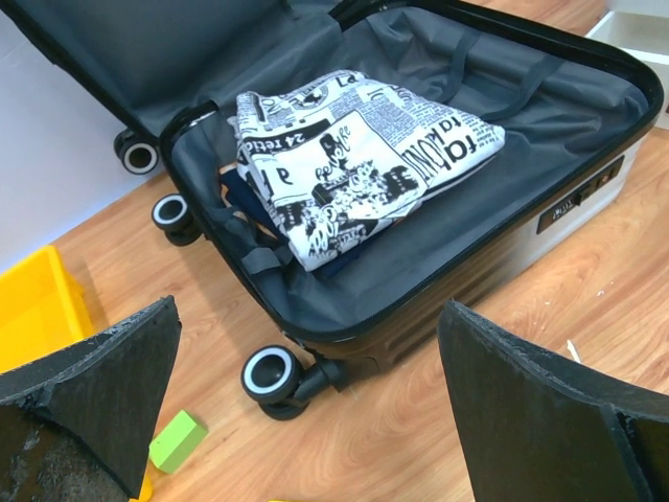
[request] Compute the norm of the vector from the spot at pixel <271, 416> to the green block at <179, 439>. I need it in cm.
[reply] 8.7 centimetres.
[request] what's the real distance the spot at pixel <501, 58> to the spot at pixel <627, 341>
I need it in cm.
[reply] 33.1 centimetres.
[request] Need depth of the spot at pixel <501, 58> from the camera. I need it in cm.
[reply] 52.5 centimetres.
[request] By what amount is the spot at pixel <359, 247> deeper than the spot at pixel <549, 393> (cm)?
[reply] 37.5 centimetres.
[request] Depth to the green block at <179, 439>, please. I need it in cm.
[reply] 40.6 centimetres.
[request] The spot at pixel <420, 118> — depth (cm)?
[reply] 46.4 centimetres.
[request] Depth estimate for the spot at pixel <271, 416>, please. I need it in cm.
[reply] 41.4 centimetres.
